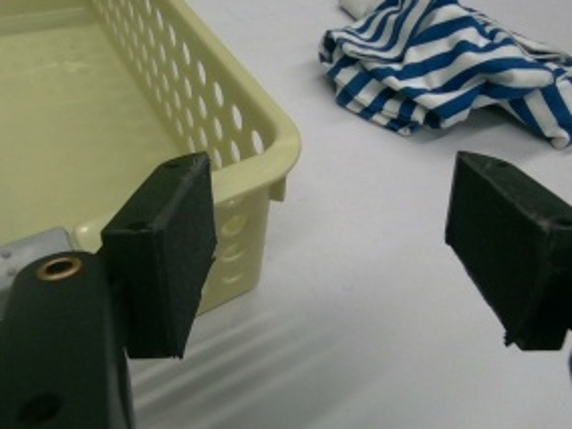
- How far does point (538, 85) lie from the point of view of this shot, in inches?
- About 9.4 in.
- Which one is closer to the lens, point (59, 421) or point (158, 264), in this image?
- Point (59, 421).
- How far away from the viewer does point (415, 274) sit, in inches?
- About 7.9 in.
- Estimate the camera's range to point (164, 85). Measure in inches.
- About 8.6 in.
